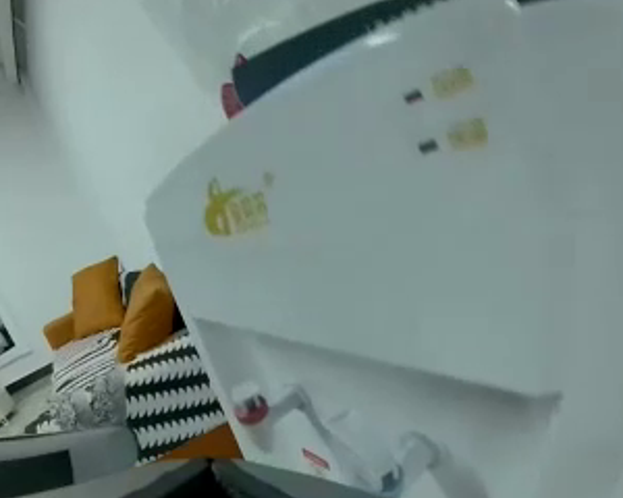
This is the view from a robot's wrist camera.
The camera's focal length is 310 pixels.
Which lies at a shorter distance from the camera: the surface at (17, 208) or the surface at (190, 366)? Format: JSON
=> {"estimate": "surface at (190, 366)"}
Which lies at a shorter distance from the camera: the surface at (262, 90) or the surface at (55, 162)? Format: JSON
=> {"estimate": "surface at (262, 90)"}
Which lies at a shorter distance from the camera: the surface at (351, 274) or the surface at (160, 239)? Format: JSON
=> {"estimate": "surface at (351, 274)"}
In this image, is the surface at (42, 81) over 100 centimeters away from the camera? Format: JSON
=> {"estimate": true}
How far does the surface at (351, 274) sit from the surface at (190, 366) in cm? Format: JSON
=> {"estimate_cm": 57.6}
